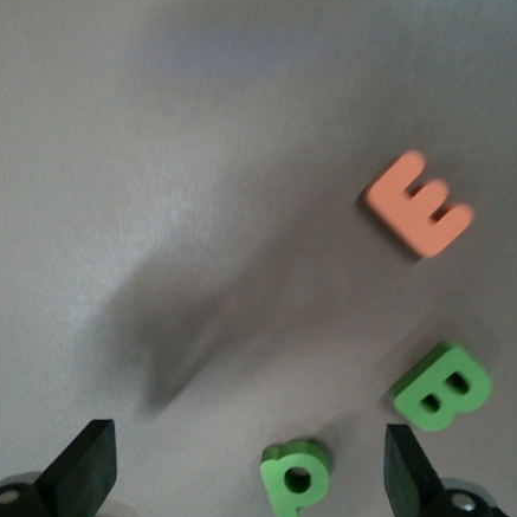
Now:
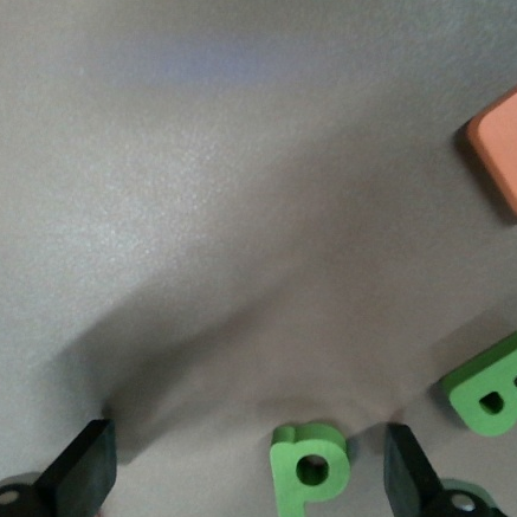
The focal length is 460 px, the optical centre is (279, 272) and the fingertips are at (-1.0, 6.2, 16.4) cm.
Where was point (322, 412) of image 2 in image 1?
[299, 430]
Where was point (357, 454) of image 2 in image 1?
[334, 462]
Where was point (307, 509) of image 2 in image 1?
[299, 513]
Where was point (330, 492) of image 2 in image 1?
[315, 497]
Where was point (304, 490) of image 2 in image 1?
[294, 497]
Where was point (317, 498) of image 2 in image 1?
[306, 503]
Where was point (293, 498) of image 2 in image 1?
[287, 506]
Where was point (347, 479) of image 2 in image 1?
[327, 485]
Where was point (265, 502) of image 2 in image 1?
[264, 508]
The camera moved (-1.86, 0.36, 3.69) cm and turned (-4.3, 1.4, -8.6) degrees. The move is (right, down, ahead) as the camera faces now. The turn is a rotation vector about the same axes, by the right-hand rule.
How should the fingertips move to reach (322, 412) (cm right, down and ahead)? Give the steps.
In image 1: (299, 430)
Lens distortion: small
Without the rotation = (299, 430) rotated by (4.3, -1.4, 8.6) degrees = (267, 393)
Disparity in x = 267 - 322 = -55 px
Pixels from centre = 267 - 279 = -12 px
Depth = (focal length * move right - pixels from centre * move ahead) / disparity = (460 * (-1.86) - (-12) * 3.69) / (-55) = (-855.6 - (-44.28)) / (-55) = -811.32 / (-55) = 14.8 cm
Right of the camera = (x - centre x) * depth / focal length = (322 - 279) * 14.8 / 460 = 1.4 cm
Down from the camera = (y - centre y) * depth / focal length = (412 - 272) * 14.8 / 460 = 4.5 cm
From the fingertips = (right, down, depth) - fingertips = (1.4, 4.5, 14.8) - (-1.0, 6.2, 16.4) = (2.4, -1.7, -1.6) cm
Between the fingers? maybe
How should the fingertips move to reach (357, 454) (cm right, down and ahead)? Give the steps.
In image 1: (334, 462)
Lens distortion: small
Without the rotation = (334, 462) rotated by (4.3, -1.4, 8.6) degrees = (296, 428)
Disparity in x = 296 - 357 = -61 px
Pixels from centre = 296 - 279 = 17 px
Depth = (focal length * move right - pixels from centre * move ahead) / disparity = (460 * (-1.86) - 17 * 3.69) / (-61) = (-855.6 - 62.73) / (-61) = -918.33 / (-61) = 15.1 cm
Right of the camera = (x - centre x) * depth / focal length = (357 - 279) * 15.1 / 460 = 2.6 cm
Down from the camera = (y - centre y) * depth / focal length = (454 - 272) * 15.1 / 460 = 6.0 cm
From the fingertips = (right, down, depth) - fingertips = (2.6, 6.0, 15.1) - (-1.0, 6.2, 16.4) = (3.6, -0.2, -1.3) cm
Between the fingers? maybe
